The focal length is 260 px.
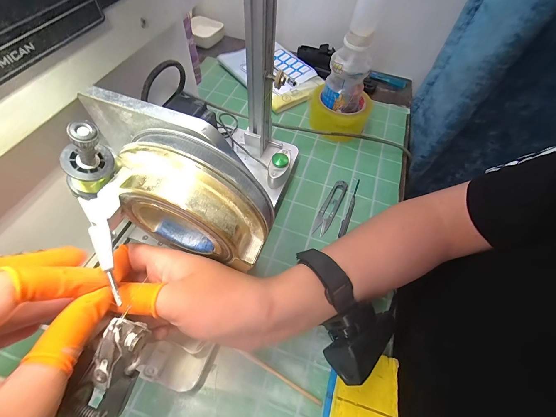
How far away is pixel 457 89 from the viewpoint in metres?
0.43

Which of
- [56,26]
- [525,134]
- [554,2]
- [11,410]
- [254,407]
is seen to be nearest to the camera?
[11,410]

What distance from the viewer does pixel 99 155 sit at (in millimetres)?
164

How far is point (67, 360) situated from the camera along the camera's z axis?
0.13 metres

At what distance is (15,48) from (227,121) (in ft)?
0.98

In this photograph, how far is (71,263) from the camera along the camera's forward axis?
0.575 feet

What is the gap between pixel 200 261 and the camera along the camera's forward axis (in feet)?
0.64

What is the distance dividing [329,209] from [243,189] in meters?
0.24

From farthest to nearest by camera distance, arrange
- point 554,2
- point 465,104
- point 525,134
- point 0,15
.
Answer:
point 525,134, point 465,104, point 554,2, point 0,15

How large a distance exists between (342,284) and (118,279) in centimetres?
17.9

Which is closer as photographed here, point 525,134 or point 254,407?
point 254,407

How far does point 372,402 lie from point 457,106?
0.48 m

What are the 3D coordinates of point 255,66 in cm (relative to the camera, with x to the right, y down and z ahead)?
(-2.5, -16.0, 28.9)

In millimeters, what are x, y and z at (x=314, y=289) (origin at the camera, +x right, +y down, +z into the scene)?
(30, 67, 212)

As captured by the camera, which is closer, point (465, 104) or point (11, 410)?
point (11, 410)

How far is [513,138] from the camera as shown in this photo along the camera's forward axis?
0.52 meters

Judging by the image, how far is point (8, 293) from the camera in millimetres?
123

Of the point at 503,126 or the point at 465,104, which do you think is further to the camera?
the point at 503,126

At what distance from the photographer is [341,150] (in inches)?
17.26

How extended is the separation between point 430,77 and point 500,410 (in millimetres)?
513

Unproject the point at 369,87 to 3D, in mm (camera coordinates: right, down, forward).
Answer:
(182, -240, 512)

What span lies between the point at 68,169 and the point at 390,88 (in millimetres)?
572

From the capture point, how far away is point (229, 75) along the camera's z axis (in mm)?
536
